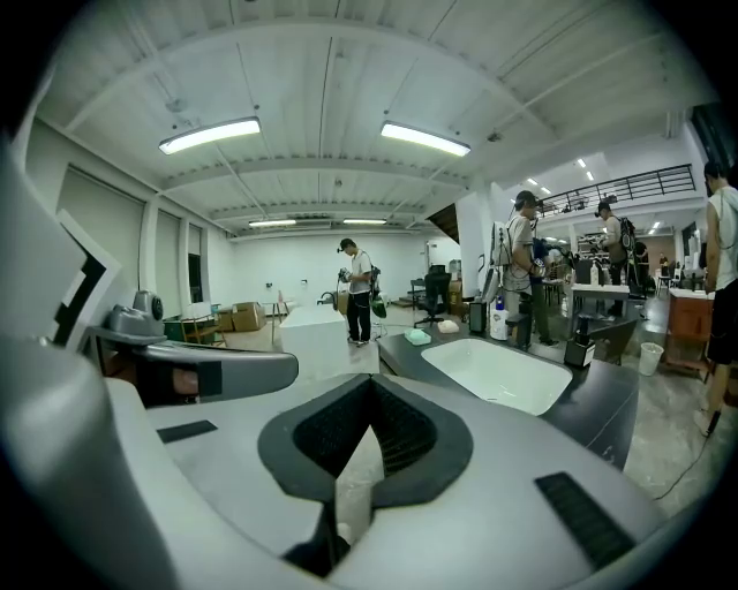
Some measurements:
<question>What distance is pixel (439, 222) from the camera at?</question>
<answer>Estimated at 189.5 in.</answer>
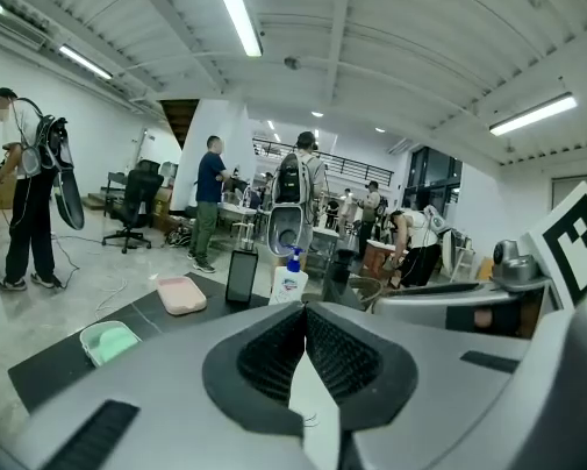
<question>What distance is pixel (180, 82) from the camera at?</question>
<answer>Estimated at 93.9 in.</answer>
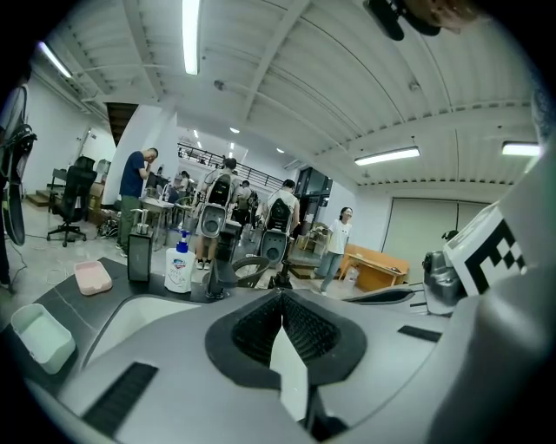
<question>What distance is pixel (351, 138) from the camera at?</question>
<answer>Estimated at 79.3 in.</answer>
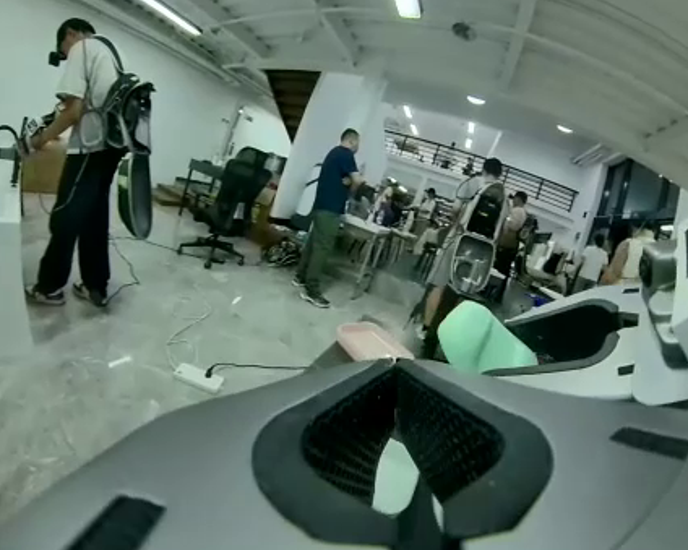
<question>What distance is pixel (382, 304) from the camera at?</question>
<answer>Estimated at 105.4 in.</answer>
